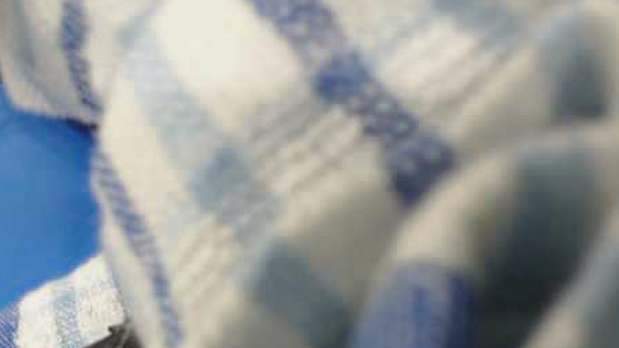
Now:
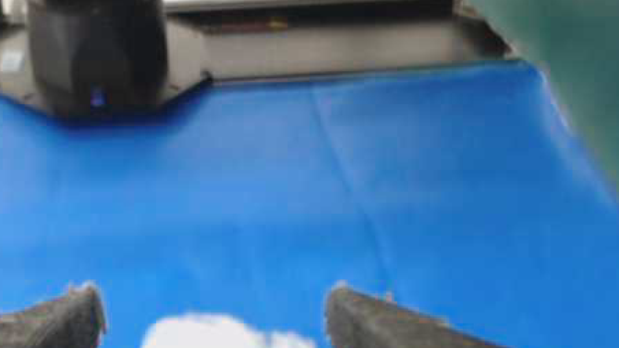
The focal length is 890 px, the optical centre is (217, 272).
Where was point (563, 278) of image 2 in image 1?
out of view
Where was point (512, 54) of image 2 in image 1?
out of view
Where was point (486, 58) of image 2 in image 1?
out of view
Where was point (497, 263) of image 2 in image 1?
out of view
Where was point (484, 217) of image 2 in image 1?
out of view
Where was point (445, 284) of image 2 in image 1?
out of view
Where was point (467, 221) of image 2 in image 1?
out of view
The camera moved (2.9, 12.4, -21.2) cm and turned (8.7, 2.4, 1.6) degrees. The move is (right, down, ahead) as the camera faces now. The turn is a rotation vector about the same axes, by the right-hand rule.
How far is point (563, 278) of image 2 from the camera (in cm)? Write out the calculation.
Match in image 1: out of view, so can't triangulate
Estimated depth: about 62.8 cm
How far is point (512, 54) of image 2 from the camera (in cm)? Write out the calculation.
Match in image 1: out of view, so can't triangulate
Estimated depth: about 92.5 cm
